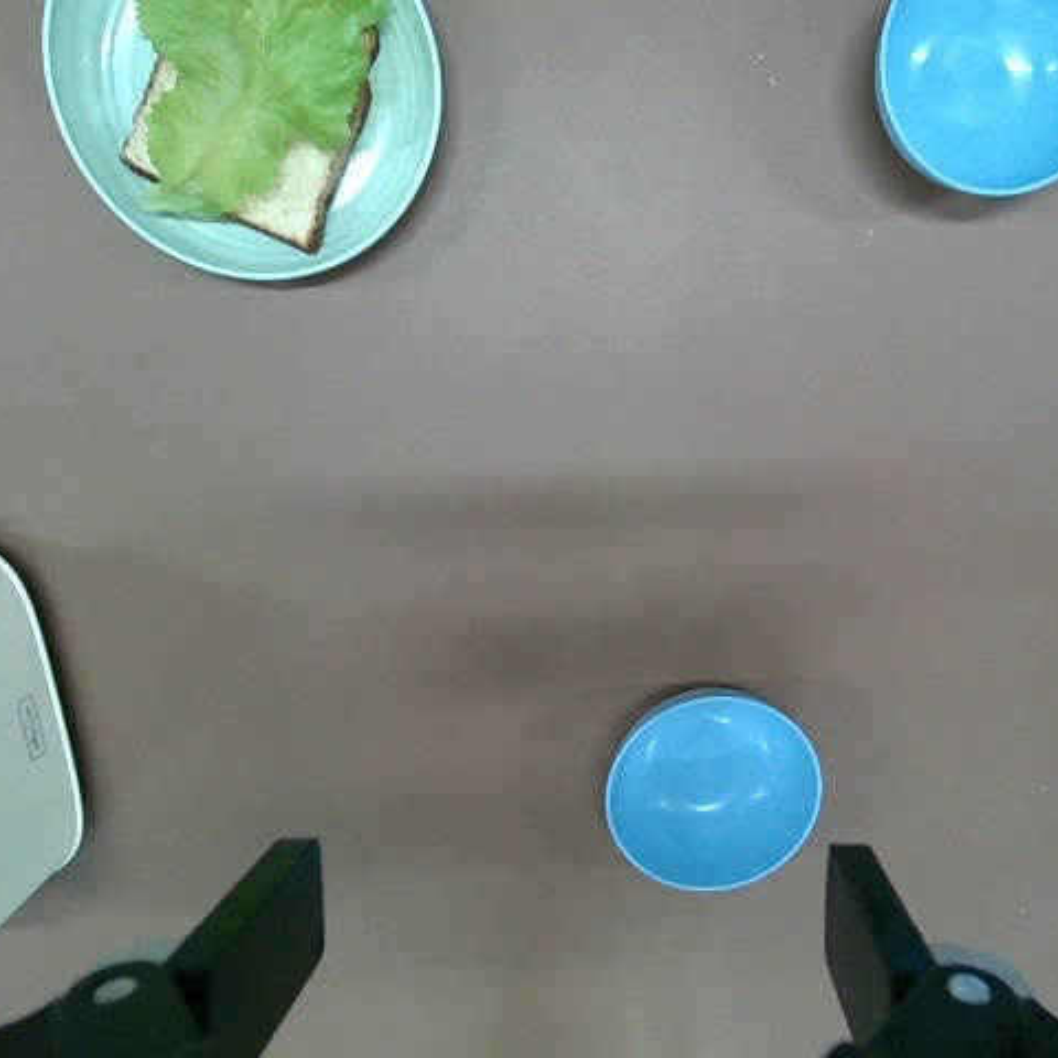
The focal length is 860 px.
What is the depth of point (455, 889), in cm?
58.8
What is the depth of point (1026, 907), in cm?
61.6
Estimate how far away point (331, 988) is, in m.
0.602
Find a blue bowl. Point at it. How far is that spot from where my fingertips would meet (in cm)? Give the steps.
Where the fingertips would meet: at (579, 861), depth ≈ 16.4 cm
Blue bowl: at (717, 776), depth ≈ 56.6 cm
Forward = object depth - fingertip depth = 56.6 - 16.4 = 40.2 cm
Right of the fingertips ≈ 6.6 cm
Down from the fingertips ≈ 9.6 cm
Distance = sqrt(forward^2 + right^2 + down^2) = sqrt(40.2^2 + 6.6^2 + 9.6^2) = 41.9 cm
